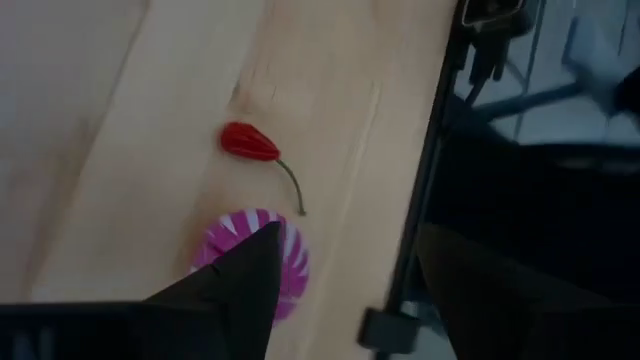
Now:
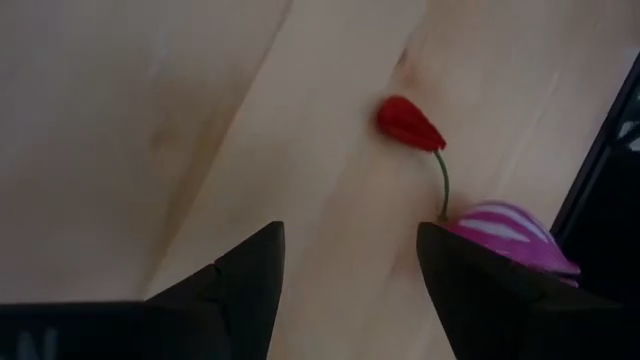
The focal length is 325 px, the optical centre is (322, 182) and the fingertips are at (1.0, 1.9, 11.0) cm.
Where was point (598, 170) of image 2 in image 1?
[434, 157]
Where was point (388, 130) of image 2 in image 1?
[229, 149]
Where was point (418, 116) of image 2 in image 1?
[255, 134]
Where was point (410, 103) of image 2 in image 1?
[247, 125]
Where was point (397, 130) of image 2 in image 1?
[236, 148]
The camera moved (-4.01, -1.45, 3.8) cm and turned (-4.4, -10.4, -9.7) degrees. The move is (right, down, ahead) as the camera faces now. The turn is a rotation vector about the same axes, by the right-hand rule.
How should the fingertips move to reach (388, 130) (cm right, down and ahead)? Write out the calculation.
Match in image 1: (229, 149)
Lens distortion: small
Corrected for the turn = (229, 149) rotated by (4.4, 10.4, 9.7) degrees = (298, 115)
Parallax in x = 298 - 388 = -90 px
Pixels from centre = 298 - 322 = -24 px
Depth = (focal length × move right - pixels from centre × move ahead) / parallax = (325 × (-4.01) - (-24) × 3.8) / (-90) = (-1303.25 - (-91.2)) / (-90) = -1212.05 / (-90) = 13.5 cm
Right of the camera = (x - centre x) × depth / focal length = (388 - 322) × 13.5 / 325 = 2.7 cm
Down from the camera = (y - centre y) × depth / focal length = (130 - 182) × 13.5 / 325 = -2.2 cm
From the fingertips = (right, down, depth) - fingertips = (2.7, -2.2, 13.5) - (1.0, 1.9, 11.0) = (1.7, -4.1, 2.5) cm
Between the fingers? no
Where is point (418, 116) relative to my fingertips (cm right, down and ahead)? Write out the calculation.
Match in image 1: (255, 134)
Lens distortion: small
Corrected for the turn = (255, 134) rotated by (4.4, 10.4, 9.7) degrees = (325, 104)
Parallax in x = 325 - 418 = -93 px
Pixels from centre = 325 - 322 = 3 px
Depth = (focal length × move right - pixels from centre × move ahead) / parallax = (325 × (-4.01) - 3 × 3.8) / (-93) = (-1303.25 - 11.4) / (-93) = -1314.65 / (-93) = 14.1 cm
Right of the camera = (x - centre x) × depth / focal length = (418 - 322) × 14.1 / 325 = 4.2 cm
Down from the camera = (y - centre y) × depth / focal length = (116 - 182) × 14.1 / 325 = -2.9 cm
From the fingertips = (right, down, depth) - fingertips = (4.2, -2.9, 14.1) - (1.0, 1.9, 11.0) = (3.2, -4.8, 3.1) cm
Between the fingers? no
